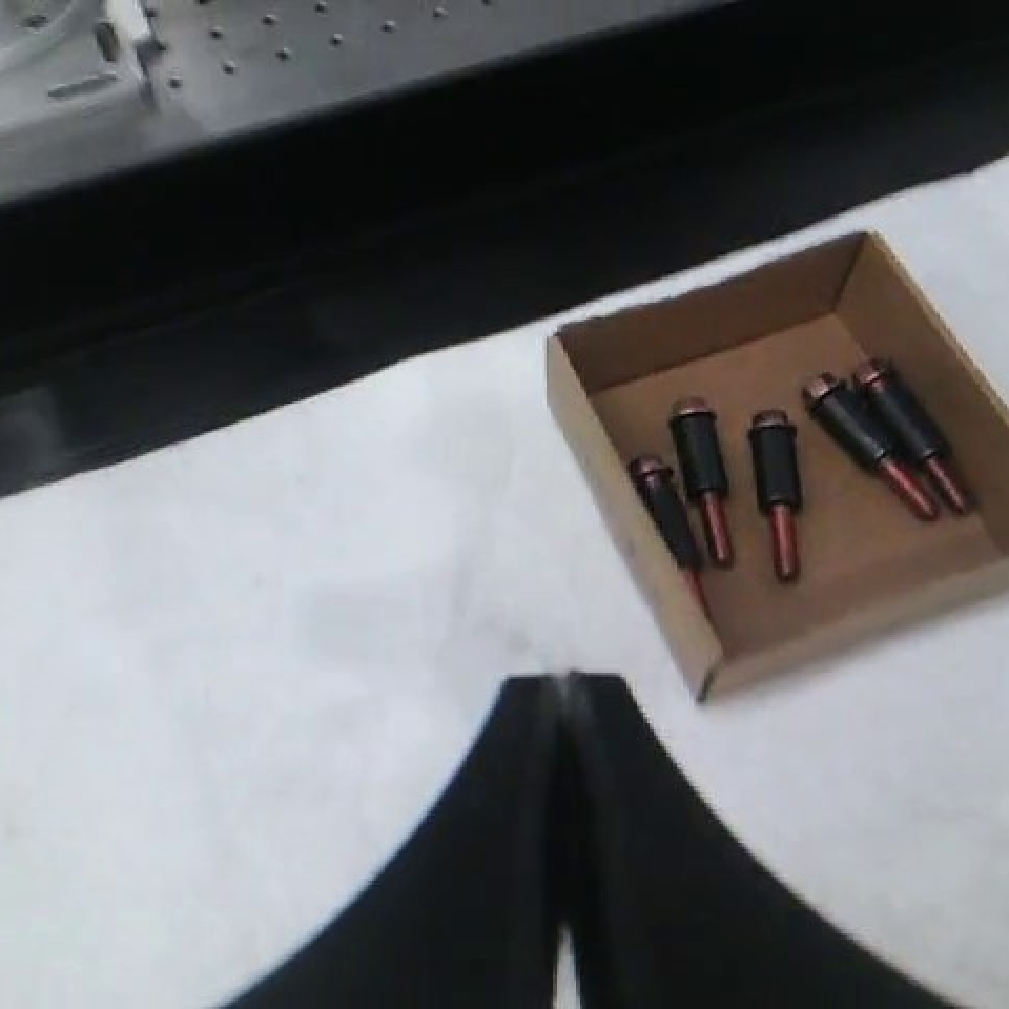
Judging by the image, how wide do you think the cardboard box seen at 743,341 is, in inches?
6.1 inches
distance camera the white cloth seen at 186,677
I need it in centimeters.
39.7 centimeters
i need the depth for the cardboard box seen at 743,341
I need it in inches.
18.3 inches
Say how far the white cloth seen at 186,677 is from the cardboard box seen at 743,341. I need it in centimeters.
27.2 centimeters
